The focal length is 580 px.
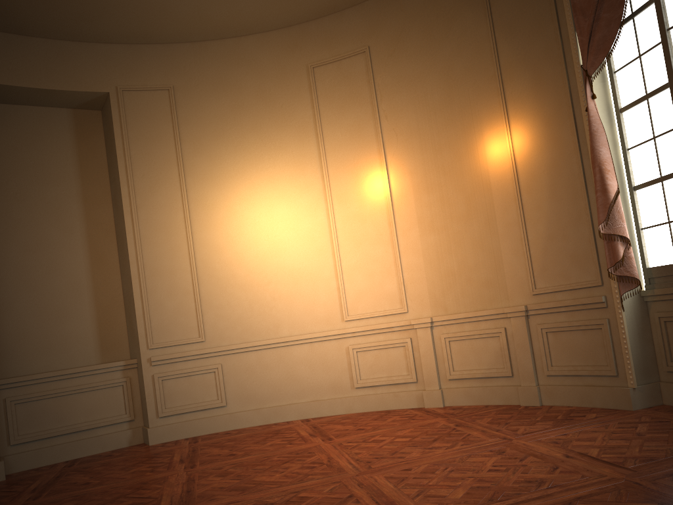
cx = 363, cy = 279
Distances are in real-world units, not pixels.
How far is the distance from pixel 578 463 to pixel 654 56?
292 centimetres

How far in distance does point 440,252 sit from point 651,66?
2.40m

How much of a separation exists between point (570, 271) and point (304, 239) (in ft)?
9.20

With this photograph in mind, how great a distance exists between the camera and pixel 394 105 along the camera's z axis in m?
5.99

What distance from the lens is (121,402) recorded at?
610 cm

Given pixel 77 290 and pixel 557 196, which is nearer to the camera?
pixel 557 196

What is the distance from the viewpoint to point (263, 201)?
20.9 ft

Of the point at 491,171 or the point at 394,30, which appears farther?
the point at 394,30

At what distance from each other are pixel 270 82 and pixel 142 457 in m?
4.09

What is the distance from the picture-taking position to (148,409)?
5.99 meters

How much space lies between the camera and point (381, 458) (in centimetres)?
406

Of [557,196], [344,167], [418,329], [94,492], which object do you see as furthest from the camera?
[344,167]

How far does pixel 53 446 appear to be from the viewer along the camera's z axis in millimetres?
5688

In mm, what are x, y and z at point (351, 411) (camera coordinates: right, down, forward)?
(-127, 1383, 6117)

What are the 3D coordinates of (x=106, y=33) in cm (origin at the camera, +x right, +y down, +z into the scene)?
(-266, -255, 603)

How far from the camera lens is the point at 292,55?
6.41 metres

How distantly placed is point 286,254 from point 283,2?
102 inches

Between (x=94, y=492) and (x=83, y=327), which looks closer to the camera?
(x=94, y=492)

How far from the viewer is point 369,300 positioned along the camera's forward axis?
612 cm

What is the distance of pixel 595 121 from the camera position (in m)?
4.42

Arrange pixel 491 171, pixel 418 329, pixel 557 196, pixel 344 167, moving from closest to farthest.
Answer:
pixel 557 196 → pixel 491 171 → pixel 418 329 → pixel 344 167

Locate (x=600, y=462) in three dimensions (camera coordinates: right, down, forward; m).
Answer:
(1.33, 1.03, 3.27)

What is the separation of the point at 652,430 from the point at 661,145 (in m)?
2.02
